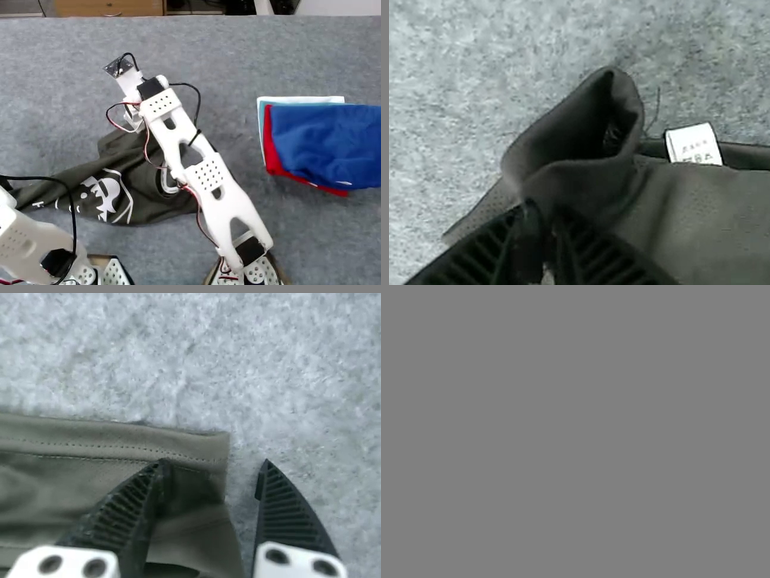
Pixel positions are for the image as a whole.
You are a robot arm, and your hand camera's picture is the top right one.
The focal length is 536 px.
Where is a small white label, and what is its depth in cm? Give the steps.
Pixel: (692, 145)
Endpoints: (667, 152), (717, 143)
Size in pixels = √((717 − 667)² + (152 − 143)²) = 51 px
Real size ≈ 1.6 cm
Distance = focal length × real size ÷ size in pixels = 536 × 1.6 ÷ 51 = 16.8 cm
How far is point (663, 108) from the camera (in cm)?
15.7
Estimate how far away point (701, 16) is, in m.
0.145
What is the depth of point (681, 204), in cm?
16.3
